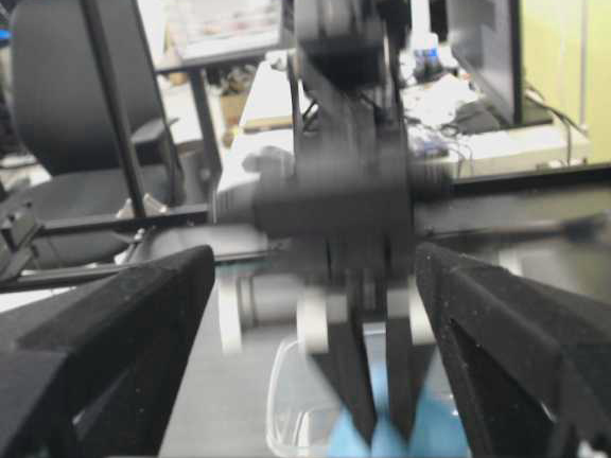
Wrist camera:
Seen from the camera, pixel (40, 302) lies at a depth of 10.6 cm.
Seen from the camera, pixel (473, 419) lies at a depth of 12.1 cm.
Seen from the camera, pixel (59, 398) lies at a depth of 8.2 cm.
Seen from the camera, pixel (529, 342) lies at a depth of 9.2 cm.
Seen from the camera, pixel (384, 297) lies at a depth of 30.7 cm.
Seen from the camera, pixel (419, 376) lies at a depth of 30.1 cm.
